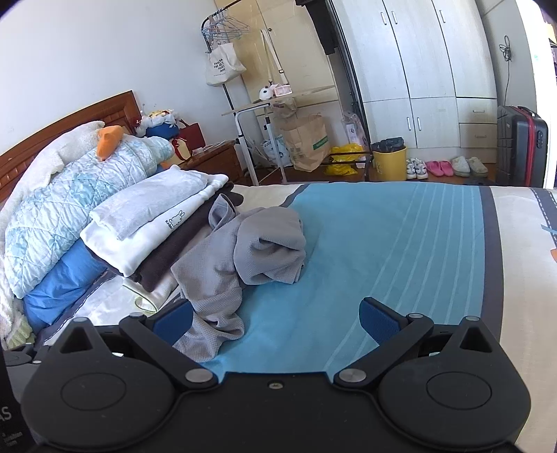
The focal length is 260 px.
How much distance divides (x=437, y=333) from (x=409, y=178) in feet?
5.47

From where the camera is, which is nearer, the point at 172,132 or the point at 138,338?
the point at 138,338

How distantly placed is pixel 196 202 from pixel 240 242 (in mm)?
212

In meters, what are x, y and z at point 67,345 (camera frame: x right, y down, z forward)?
(-0.069, 0.033, 0.062)

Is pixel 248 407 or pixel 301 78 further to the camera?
pixel 301 78

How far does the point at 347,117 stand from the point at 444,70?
813 millimetres

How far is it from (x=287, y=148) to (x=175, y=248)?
1.34 metres

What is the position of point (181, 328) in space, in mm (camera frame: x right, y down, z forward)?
(-44, 40, 116)

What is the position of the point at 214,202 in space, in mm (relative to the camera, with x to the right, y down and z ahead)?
(-136, -97, 577)

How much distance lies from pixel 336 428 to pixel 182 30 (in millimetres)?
2126

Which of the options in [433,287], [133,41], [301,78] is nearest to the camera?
[433,287]

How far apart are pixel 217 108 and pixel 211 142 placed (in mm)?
305

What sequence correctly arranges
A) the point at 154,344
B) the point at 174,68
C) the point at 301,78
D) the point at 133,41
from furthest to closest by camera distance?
the point at 301,78 → the point at 174,68 → the point at 133,41 → the point at 154,344

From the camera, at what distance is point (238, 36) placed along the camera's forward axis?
147.3 cm

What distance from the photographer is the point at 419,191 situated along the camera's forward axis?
532mm

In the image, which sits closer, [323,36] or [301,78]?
[323,36]

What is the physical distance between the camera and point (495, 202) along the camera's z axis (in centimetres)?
39.3

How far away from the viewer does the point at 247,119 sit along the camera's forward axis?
6.099 ft

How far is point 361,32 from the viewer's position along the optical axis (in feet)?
3.93

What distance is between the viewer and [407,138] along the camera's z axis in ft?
4.99

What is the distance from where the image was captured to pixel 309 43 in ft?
4.73

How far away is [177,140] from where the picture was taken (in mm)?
1259

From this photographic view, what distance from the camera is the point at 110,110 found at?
1.06 m
